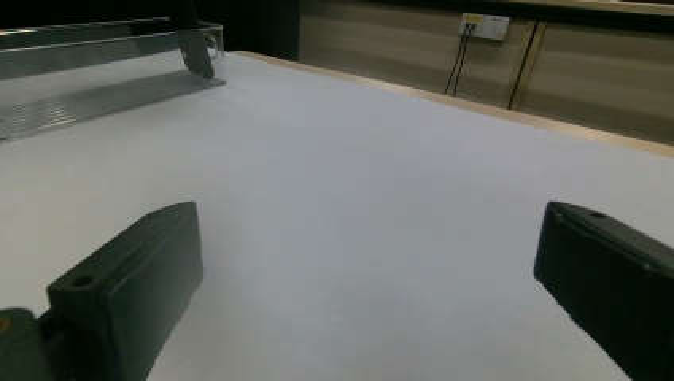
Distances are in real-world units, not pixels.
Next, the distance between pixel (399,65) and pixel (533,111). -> ~1.9 feet
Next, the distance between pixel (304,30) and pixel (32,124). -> ~5.2 feet
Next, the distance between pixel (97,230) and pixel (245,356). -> ~0.4 feet
